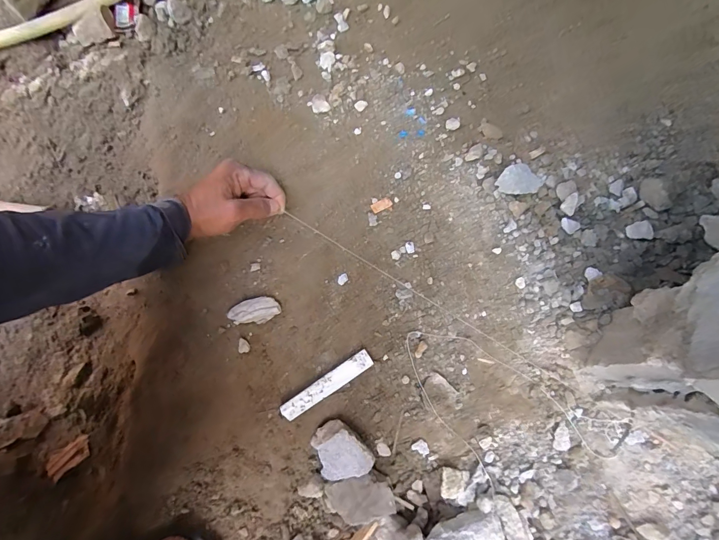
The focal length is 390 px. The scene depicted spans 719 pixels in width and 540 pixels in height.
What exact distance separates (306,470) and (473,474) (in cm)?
18.8

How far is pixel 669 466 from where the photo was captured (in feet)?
1.405

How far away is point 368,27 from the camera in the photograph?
1.951 ft

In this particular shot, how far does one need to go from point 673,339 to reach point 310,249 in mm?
370

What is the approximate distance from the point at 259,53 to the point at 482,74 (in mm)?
338

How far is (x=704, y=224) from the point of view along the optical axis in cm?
48.6

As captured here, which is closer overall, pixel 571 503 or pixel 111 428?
pixel 571 503

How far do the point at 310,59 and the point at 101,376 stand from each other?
1.726 ft

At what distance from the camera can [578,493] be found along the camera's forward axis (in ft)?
1.423

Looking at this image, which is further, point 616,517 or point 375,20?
point 375,20

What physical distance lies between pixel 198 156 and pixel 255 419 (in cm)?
35.8

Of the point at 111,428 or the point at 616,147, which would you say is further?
the point at 616,147

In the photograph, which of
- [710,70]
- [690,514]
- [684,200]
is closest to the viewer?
[690,514]

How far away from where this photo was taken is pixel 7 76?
63.5 cm

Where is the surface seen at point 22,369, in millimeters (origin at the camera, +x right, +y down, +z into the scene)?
(-447, 132, 513)

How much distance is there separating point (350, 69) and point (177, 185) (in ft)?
0.989

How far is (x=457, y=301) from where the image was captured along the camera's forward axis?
1.547 ft

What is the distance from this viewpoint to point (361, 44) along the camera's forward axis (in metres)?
0.584

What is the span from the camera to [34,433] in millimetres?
481

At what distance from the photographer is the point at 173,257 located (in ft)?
1.507

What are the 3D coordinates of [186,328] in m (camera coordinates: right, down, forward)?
(-0.210, 0.071, 0.469)

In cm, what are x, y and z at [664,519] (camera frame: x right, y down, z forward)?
(33.2, 27.1, 42.0)

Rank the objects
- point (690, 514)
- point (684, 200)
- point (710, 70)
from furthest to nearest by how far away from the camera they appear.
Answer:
point (710, 70) → point (684, 200) → point (690, 514)
